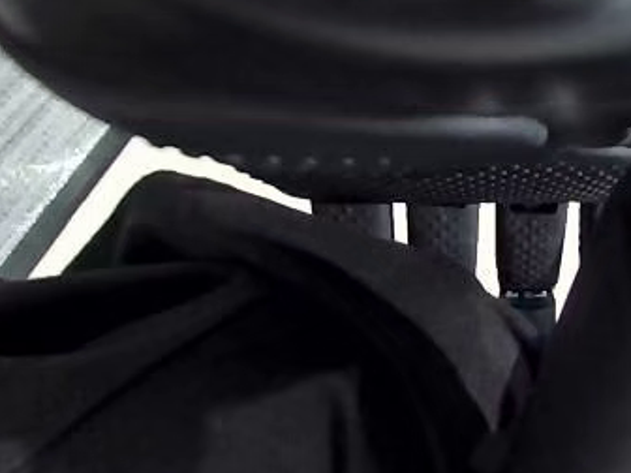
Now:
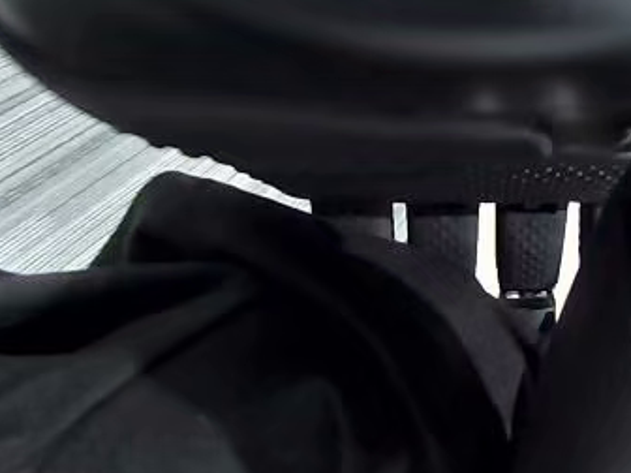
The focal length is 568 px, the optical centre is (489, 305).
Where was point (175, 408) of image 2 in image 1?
moved
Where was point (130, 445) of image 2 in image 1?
moved
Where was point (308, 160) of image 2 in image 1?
on the gripper
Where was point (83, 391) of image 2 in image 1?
moved
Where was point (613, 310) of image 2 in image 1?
on the gripper
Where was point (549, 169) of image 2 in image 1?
on the gripper
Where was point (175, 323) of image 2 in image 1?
on the gripper
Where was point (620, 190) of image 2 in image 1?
on the gripper
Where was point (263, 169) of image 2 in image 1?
on the gripper
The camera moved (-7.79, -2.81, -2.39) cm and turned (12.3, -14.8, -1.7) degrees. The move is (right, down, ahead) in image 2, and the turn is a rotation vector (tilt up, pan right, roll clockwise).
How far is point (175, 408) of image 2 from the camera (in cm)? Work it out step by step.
Match in image 1: it moved, so can't triangulate
Depth ≈ 8.4 cm
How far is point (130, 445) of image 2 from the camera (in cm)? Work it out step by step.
Match in image 1: it moved, so can't triangulate
Depth ≈ 8.1 cm
